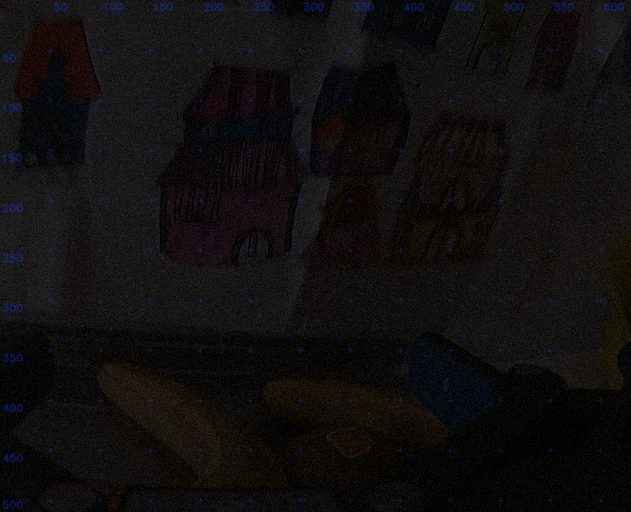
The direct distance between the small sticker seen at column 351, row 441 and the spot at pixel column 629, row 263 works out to 295 millimeters.
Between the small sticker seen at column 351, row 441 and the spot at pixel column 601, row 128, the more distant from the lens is the spot at pixel column 601, row 128.
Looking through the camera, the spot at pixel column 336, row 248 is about 325 millimeters away.
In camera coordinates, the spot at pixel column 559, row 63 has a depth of 333 millimeters.
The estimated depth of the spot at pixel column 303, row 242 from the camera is 317 millimeters.
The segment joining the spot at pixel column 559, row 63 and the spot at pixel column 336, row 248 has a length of 197 millimeters.
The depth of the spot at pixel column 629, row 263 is 401 millimeters.
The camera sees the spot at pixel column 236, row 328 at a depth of 327 millimeters.
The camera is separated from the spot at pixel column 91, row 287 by 288 millimeters.
